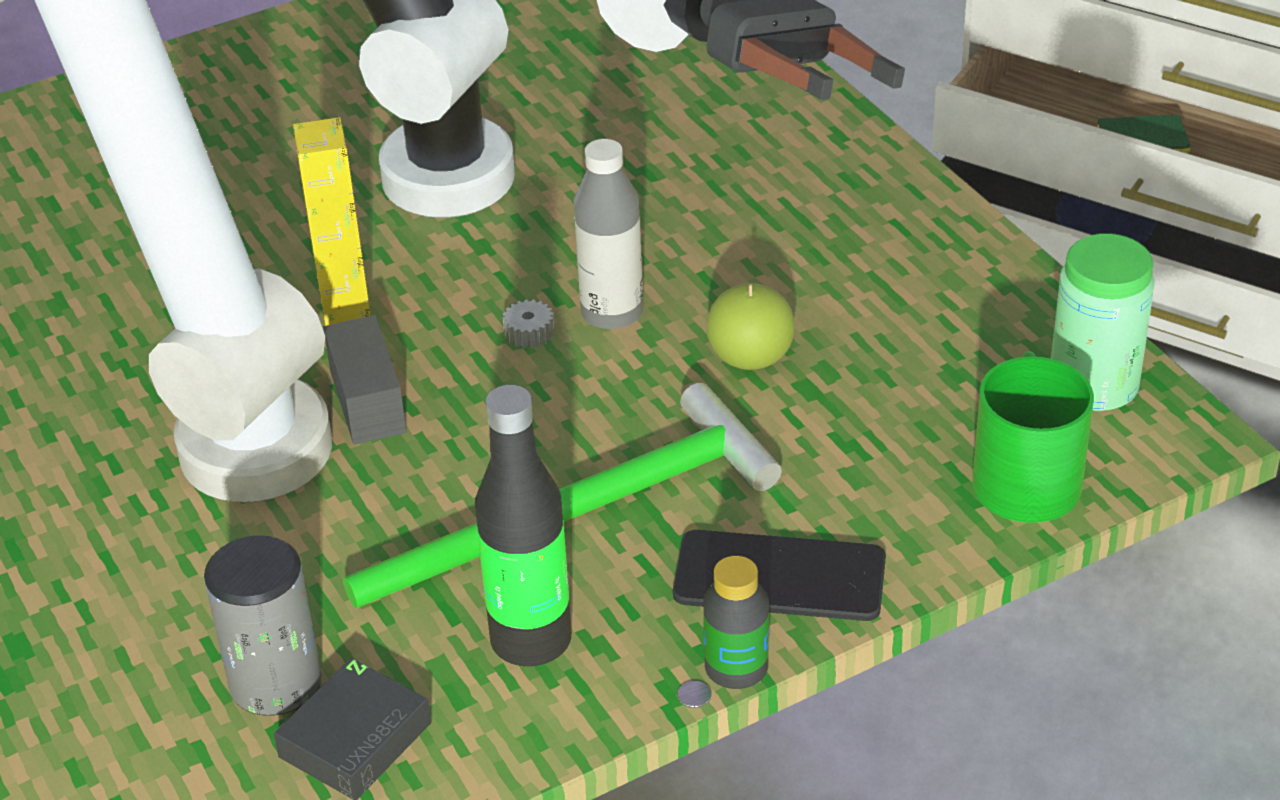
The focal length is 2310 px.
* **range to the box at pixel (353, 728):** 159 cm
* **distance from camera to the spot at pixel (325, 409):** 183 cm
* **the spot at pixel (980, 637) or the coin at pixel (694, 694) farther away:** the spot at pixel (980, 637)
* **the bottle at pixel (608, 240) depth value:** 188 cm
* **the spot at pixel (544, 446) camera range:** 184 cm
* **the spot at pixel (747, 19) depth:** 186 cm
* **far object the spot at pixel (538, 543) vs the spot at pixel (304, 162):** the spot at pixel (304, 162)
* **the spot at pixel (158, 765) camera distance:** 161 cm
